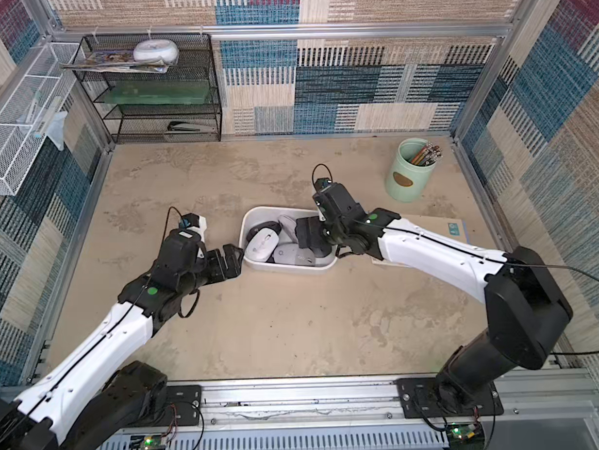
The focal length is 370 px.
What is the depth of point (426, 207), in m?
1.055
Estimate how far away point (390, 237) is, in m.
0.596
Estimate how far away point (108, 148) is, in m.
1.228
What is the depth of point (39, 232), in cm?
90.5
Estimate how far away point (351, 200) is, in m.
0.689
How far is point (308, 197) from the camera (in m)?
1.075
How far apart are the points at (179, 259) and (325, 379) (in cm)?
43.3
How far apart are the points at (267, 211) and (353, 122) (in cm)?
48.9
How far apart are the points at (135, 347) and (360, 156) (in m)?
0.877
